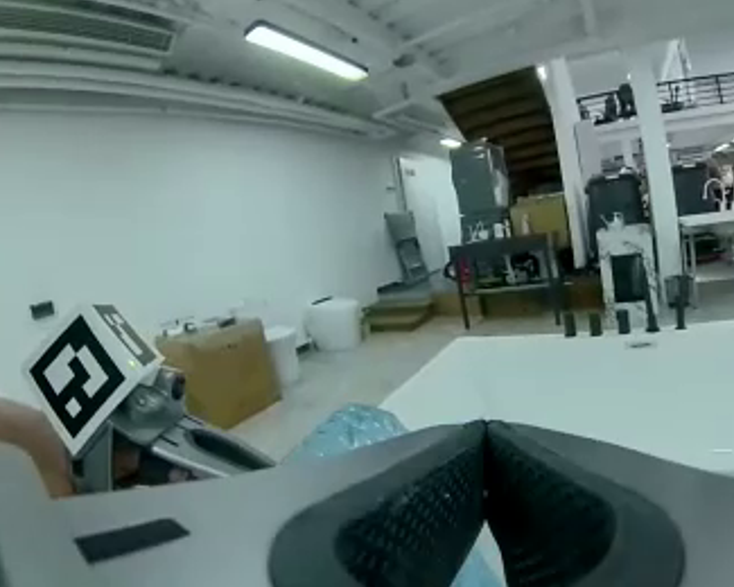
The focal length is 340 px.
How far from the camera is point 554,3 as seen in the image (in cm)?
190.8

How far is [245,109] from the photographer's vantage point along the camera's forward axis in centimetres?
300.5

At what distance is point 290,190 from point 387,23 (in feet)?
6.357

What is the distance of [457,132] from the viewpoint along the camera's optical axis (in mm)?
4922

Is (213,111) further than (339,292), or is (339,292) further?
(339,292)

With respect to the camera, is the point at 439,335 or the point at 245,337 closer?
the point at 245,337

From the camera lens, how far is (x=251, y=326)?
100.84 inches

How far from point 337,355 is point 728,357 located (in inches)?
124.42

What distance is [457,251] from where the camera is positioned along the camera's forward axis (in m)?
3.156

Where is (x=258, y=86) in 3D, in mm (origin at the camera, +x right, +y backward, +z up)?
(-1224, -3276, 2026)

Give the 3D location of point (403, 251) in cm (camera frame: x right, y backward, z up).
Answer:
(47.5, -466.9, 56.8)

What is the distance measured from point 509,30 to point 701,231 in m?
2.562

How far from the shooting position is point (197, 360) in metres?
2.292

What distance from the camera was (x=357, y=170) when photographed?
4.425 meters

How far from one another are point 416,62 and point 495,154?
1.343m

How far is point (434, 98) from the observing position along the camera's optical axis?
3603 millimetres

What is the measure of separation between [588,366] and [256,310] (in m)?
2.905

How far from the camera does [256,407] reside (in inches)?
98.90

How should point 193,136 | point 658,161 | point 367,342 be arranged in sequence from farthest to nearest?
point 367,342, point 193,136, point 658,161

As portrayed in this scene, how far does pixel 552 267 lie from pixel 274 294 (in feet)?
8.733

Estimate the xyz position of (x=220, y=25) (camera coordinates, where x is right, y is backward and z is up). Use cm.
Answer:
(-120.5, -213.4, 182.9)

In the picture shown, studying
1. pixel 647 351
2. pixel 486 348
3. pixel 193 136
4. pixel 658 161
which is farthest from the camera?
pixel 193 136

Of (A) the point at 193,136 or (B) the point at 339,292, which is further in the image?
(B) the point at 339,292
